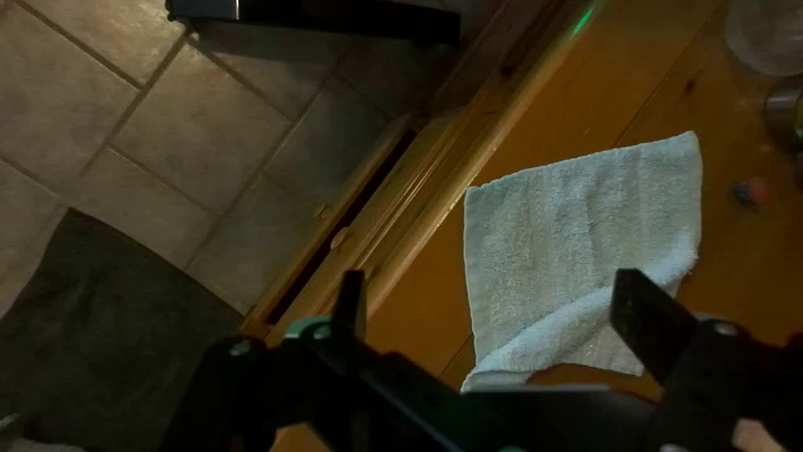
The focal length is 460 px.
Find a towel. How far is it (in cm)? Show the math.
Position in the image: (586, 215)
Edges: (571, 160), (590, 365)
Size in the image = √((590 − 571)² + (365 − 160)²) = 206 px
Physical size ≈ 18.3 cm
Depth = focal length × physical size ÷ size in the image = 460 × 18.3 ÷ 206 = 40.9 cm
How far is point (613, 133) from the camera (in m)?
0.380
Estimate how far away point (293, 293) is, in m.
0.888
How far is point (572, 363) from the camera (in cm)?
40.2
